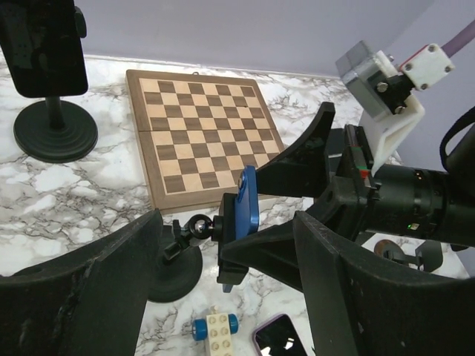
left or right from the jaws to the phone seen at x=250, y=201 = Right.
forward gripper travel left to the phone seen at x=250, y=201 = 57 millimetres.
